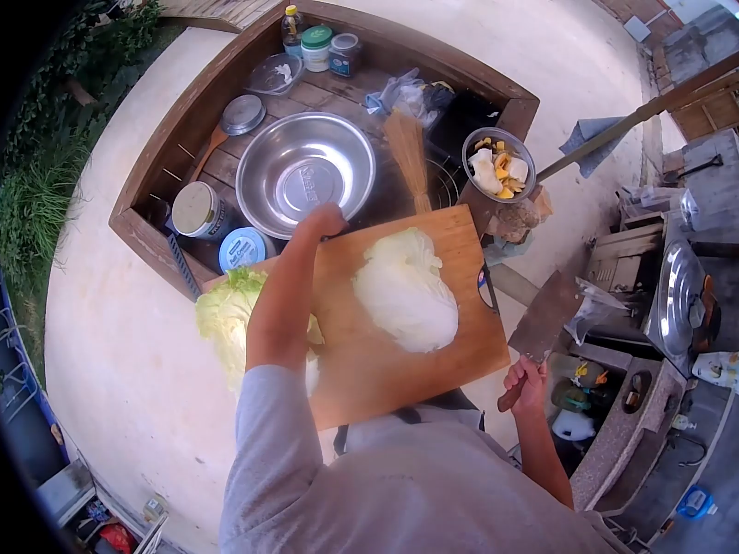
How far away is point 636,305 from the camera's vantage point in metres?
0.914

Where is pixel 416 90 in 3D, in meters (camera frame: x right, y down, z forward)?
(0.115, -0.545, 0.694)

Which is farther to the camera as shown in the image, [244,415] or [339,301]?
[339,301]

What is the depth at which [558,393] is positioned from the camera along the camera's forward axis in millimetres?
1533

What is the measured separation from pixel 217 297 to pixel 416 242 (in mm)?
368

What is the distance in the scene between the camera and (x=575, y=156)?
2.247 feet

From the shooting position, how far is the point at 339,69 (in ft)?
2.549

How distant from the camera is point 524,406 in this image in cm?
43.0

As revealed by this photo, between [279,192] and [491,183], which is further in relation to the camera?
[279,192]

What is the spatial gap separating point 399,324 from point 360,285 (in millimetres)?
100

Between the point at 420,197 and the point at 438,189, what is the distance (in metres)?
0.093

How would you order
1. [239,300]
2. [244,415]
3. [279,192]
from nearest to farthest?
[244,415] → [239,300] → [279,192]

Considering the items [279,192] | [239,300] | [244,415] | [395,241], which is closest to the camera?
[244,415]

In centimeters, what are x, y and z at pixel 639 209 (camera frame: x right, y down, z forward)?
(184.8, -48.5, 126.4)

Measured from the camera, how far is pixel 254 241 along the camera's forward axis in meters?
0.603

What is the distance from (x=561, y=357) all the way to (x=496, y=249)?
86.9cm

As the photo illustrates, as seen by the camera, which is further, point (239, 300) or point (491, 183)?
point (491, 183)

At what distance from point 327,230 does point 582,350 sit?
175.4 centimetres

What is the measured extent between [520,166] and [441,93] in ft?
1.083

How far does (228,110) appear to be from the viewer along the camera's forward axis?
2.558 feet

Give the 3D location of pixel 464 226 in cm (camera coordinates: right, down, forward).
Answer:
(19.5, -10.6, 56.0)

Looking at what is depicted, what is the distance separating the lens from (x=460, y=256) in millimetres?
555

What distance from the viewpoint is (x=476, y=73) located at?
61.5 cm
